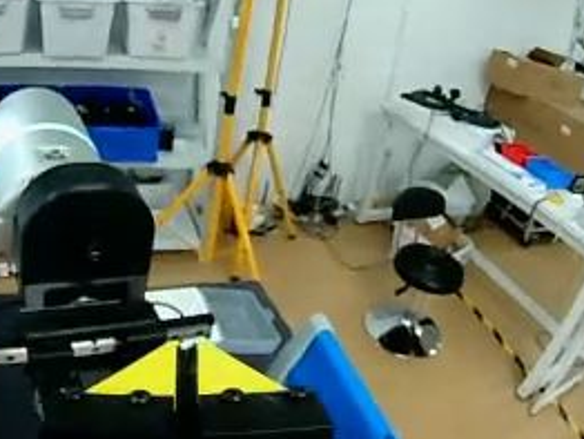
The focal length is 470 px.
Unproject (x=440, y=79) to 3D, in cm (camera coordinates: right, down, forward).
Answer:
(103.2, -90.7, 297.8)

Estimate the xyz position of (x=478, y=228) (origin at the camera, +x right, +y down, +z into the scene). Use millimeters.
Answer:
(1336, 85, 3178)

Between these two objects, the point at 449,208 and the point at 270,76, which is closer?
the point at 270,76

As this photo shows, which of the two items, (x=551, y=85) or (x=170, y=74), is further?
(x=551, y=85)

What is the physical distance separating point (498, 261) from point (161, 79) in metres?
2.303

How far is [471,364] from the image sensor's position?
197.4cm

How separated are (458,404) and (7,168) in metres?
1.890

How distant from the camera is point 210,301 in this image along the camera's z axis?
786 mm

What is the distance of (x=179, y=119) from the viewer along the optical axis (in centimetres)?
230.2

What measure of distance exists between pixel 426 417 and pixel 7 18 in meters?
2.142

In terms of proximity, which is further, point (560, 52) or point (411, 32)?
point (560, 52)

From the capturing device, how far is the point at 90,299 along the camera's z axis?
8.96 inches

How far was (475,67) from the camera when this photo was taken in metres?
3.070

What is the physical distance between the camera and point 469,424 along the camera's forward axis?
1657 mm

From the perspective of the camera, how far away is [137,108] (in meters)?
2.037

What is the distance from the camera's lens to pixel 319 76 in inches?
102.16

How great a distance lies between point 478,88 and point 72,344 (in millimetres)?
3456

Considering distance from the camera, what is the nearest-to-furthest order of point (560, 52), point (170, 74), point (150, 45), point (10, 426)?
point (10, 426)
point (150, 45)
point (170, 74)
point (560, 52)

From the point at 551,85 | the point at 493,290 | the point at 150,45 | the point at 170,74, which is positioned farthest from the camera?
the point at 551,85

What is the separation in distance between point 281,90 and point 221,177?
0.875 m

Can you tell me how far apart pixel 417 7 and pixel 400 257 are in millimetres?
1634

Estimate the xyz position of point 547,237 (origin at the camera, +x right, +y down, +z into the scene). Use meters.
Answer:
(1.983, 0.177, 3.244)

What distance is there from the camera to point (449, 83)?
9.937 feet
